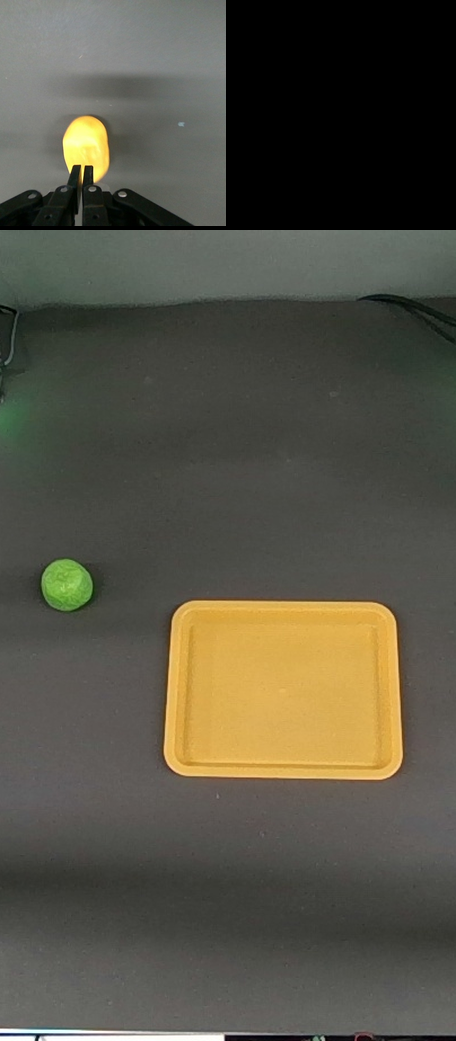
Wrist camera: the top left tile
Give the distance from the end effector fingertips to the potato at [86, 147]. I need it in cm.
4.9 cm
